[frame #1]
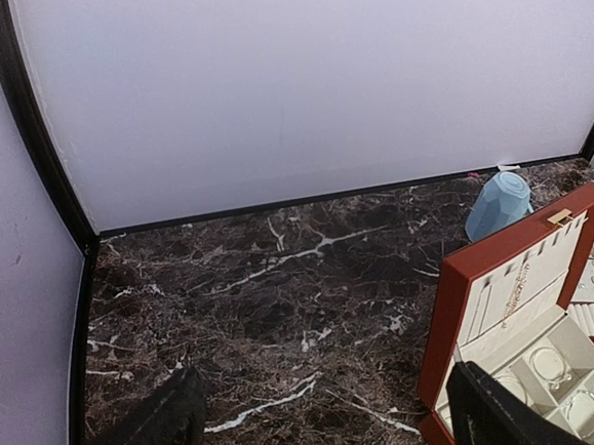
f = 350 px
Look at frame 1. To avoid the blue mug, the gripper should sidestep left.
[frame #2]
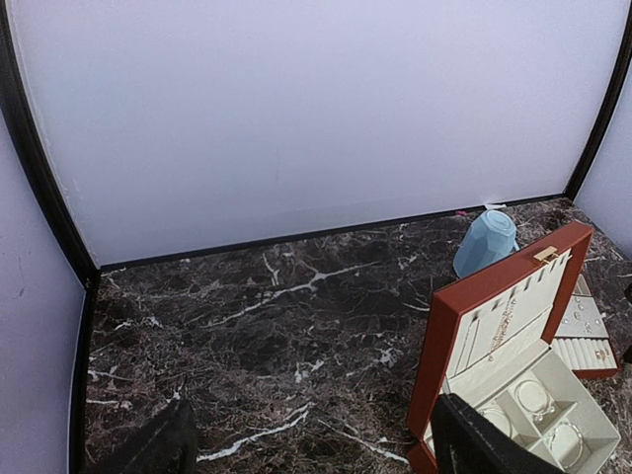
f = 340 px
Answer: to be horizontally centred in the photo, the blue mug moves left.
